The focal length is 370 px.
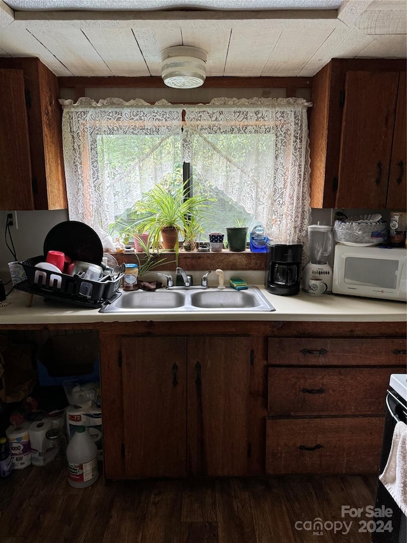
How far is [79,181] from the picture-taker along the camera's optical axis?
87.7 inches

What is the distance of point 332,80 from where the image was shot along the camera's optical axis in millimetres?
1908

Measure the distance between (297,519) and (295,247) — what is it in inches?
51.0

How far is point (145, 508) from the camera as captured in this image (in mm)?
1712

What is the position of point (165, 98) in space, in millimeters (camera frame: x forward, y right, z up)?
(2197, -225, 1029)

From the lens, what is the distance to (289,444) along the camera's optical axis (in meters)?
1.83

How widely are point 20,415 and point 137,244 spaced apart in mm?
1156

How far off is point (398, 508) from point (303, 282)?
3.94 feet

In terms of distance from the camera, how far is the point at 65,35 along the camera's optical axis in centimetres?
161

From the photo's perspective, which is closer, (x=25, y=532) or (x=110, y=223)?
(x=25, y=532)

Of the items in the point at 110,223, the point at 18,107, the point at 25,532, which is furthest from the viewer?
the point at 110,223

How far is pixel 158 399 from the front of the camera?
1.79 metres

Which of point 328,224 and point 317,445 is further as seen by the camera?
point 328,224

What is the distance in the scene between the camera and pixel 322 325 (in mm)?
1764

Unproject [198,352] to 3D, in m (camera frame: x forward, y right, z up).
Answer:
(1.77, -0.02, -0.39)

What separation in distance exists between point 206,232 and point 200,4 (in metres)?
1.26

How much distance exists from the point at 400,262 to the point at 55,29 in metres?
1.92

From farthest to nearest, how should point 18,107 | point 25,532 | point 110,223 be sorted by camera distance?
point 110,223
point 18,107
point 25,532

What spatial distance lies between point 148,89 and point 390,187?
1.48 metres

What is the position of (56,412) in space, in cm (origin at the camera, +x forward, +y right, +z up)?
(207, -82, -79)

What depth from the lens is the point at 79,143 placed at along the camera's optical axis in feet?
7.16

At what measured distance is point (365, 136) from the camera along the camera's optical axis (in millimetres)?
1924
